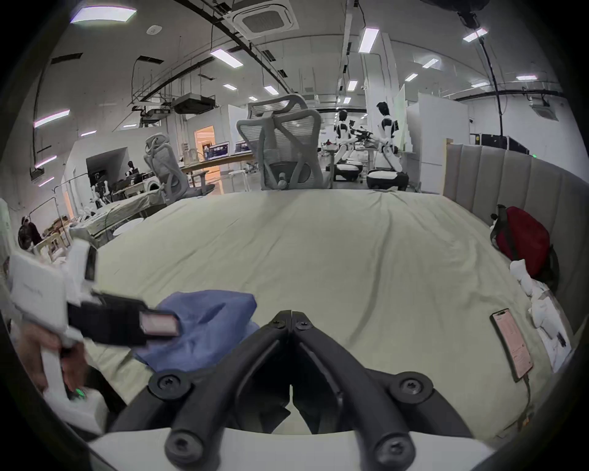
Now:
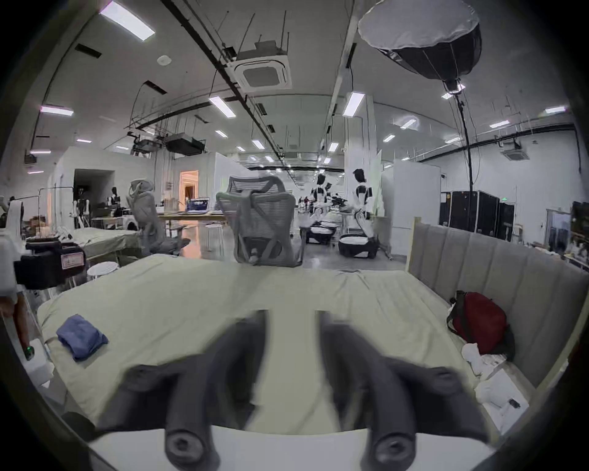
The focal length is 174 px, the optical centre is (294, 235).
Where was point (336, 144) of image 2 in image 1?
[355, 83]
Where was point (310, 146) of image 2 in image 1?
[327, 88]
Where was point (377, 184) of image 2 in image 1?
[402, 119]
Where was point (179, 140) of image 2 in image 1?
[187, 101]
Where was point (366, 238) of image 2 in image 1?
[395, 173]
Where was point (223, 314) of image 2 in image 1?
[253, 228]
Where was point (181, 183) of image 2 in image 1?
[197, 142]
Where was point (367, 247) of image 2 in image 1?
[396, 182]
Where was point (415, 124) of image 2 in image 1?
[438, 63]
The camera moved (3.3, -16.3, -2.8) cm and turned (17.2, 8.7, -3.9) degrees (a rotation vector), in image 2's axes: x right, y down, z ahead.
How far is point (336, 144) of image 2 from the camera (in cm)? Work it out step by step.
Same point in image 1: (355, 83)
Lens distortion: too large to triangulate
Estimated depth ~ 630.7 cm
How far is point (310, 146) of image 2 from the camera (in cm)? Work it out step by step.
Same point in image 1: (327, 88)
Lens distortion: too large to triangulate
Estimated depth ~ 738.2 cm
